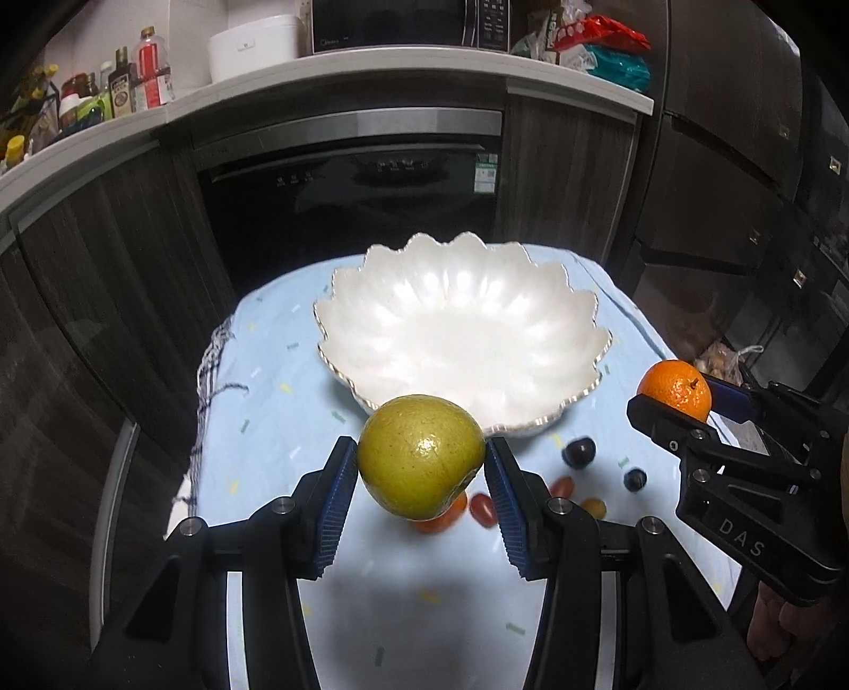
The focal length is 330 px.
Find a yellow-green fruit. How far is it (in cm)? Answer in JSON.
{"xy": [419, 451], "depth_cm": 10.0}
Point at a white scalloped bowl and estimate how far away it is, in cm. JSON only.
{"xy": [464, 322], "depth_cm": 36.7}
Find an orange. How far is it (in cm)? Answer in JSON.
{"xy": [673, 381], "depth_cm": 12.4}
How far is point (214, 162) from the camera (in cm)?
43.3
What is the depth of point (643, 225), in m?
0.567
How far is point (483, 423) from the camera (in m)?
0.271
